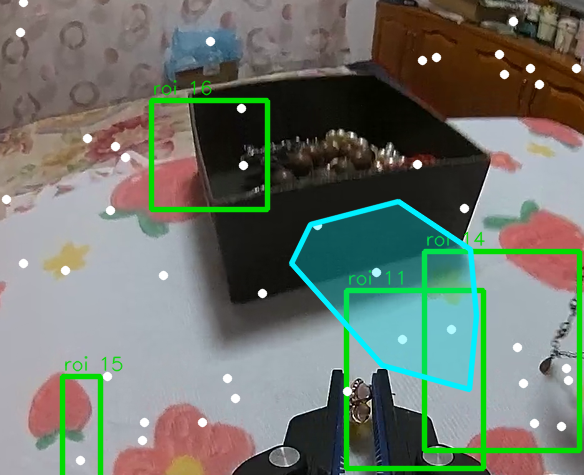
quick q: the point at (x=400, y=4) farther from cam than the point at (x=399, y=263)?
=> yes
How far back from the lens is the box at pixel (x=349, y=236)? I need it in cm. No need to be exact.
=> 17 cm
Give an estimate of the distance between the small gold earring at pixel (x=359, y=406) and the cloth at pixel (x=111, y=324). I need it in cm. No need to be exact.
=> 12 cm
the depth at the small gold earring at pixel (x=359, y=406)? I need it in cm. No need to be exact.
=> 13 cm
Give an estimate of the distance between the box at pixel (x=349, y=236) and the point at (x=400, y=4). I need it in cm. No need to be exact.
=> 215 cm
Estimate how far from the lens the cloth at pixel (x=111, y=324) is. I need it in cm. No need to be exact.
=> 17 cm
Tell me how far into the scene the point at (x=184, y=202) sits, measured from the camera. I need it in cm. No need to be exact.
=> 23 cm
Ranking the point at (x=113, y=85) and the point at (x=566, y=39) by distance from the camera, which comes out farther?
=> the point at (x=113, y=85)
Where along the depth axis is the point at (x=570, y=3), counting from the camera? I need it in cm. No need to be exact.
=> 121 cm
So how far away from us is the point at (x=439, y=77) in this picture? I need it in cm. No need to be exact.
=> 164 cm
